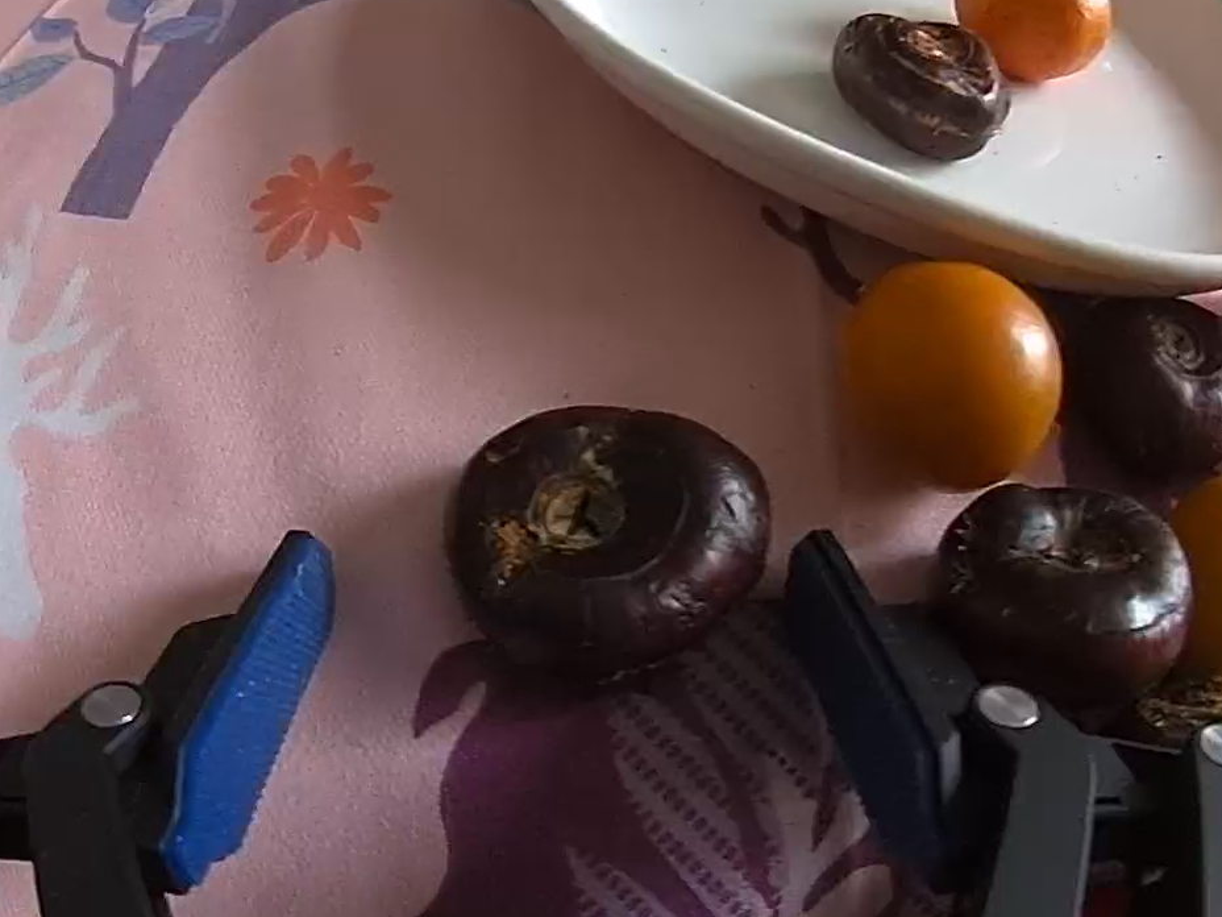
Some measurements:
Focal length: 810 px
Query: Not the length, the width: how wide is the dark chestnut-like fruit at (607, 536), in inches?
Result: 1.7 inches
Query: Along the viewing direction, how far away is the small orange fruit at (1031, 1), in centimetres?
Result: 17.2 centimetres
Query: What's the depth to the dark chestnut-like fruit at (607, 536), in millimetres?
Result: 103 millimetres
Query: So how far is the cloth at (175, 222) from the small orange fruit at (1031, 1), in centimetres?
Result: 22.1 centimetres
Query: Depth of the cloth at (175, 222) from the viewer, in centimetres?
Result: 17.1 centimetres
